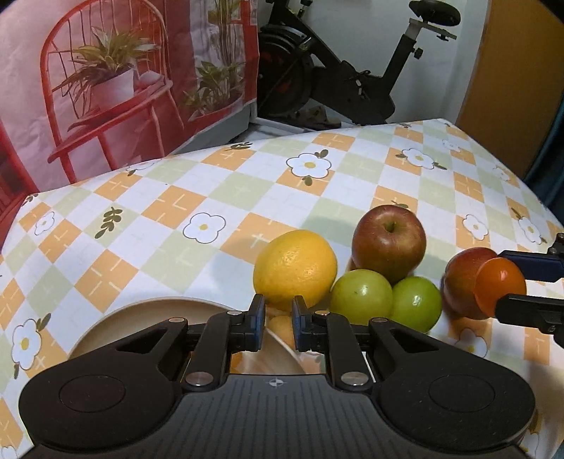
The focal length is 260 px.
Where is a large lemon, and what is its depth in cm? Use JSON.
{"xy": [298, 262], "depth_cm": 16.8}
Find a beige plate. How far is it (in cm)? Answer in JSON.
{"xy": [275, 359], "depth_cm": 15.7}
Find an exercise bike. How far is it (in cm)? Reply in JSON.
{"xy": [290, 80], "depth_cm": 108.6}
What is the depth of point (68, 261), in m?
0.218
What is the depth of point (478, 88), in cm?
51.2
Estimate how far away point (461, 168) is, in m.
0.339
